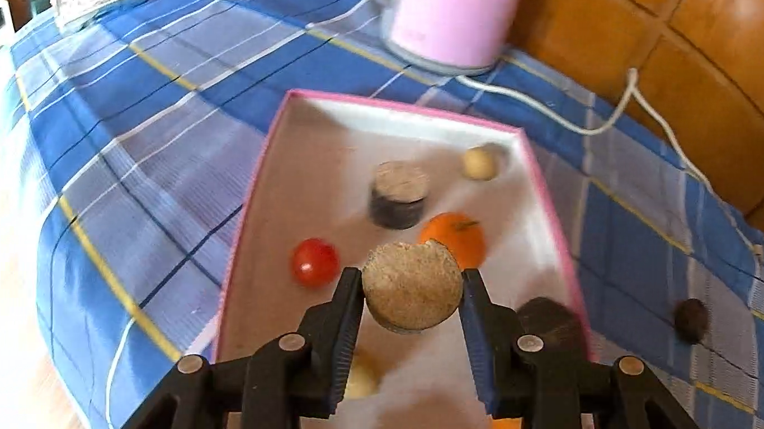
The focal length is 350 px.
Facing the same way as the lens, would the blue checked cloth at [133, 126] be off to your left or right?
left
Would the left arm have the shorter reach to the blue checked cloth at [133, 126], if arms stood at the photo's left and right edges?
yes
